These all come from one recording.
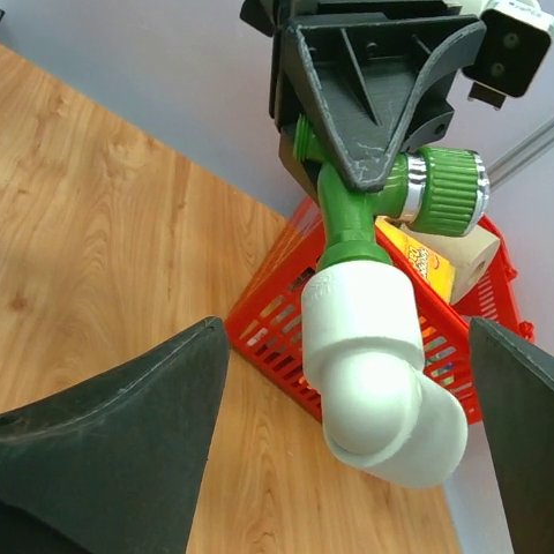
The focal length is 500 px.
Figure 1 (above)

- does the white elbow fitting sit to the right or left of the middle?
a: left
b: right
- b
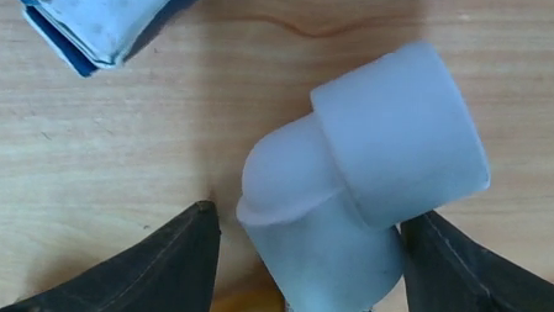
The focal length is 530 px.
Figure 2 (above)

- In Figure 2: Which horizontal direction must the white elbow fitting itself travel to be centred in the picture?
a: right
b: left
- b
